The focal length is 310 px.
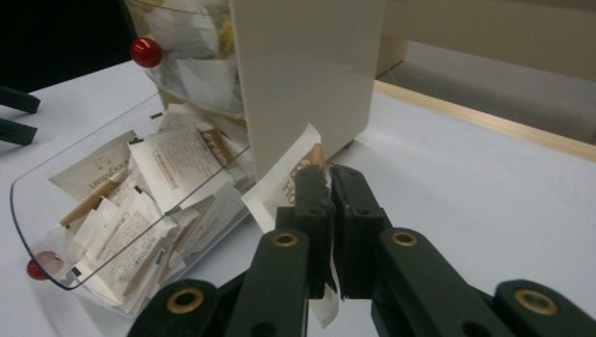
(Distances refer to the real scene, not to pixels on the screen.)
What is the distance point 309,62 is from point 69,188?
205 mm

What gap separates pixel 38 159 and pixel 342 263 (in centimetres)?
37.8

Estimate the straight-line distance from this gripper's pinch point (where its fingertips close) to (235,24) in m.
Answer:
0.093

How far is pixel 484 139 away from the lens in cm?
33.3

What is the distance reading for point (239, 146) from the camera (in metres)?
0.241

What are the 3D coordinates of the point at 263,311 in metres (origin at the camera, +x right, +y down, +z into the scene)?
(-0.006, 0.023, 0.050)

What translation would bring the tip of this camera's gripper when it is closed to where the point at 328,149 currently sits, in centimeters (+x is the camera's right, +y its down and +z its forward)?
(1.9, -2.3, 16.5)

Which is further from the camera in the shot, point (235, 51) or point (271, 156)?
point (271, 156)

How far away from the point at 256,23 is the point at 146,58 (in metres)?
0.071

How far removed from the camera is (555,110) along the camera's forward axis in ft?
4.930

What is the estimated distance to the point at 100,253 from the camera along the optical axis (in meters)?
0.195

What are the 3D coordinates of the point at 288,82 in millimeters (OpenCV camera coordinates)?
(-6, -55, 196)

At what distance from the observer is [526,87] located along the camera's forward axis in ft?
5.257

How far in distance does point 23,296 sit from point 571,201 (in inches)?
17.21

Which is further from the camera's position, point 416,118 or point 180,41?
point 416,118

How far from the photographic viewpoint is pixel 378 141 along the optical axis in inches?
13.14

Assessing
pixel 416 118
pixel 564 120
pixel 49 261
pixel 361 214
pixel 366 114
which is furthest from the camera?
pixel 564 120

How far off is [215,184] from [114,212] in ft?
0.244

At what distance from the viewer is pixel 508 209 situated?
260 millimetres

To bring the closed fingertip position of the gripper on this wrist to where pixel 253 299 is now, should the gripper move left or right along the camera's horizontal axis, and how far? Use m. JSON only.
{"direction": "left", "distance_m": 0.016}

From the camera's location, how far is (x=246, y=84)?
0.560ft

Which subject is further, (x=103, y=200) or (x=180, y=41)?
(x=103, y=200)

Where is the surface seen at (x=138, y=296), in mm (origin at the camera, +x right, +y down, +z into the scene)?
(-99, 81, 190)

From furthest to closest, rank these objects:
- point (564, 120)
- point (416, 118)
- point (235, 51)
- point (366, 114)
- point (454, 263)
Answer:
point (564, 120) → point (416, 118) → point (366, 114) → point (454, 263) → point (235, 51)

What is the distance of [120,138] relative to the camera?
0.796 feet

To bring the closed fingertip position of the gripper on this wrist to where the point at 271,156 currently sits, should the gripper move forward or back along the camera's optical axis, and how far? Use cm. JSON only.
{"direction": "forward", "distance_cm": 10.5}

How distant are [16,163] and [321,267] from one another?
38.6 centimetres
